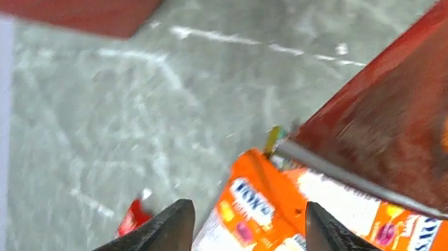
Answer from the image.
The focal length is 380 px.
- from the fingertips, is the bag at (434,128) under 0.03 m away
True or false?
- false
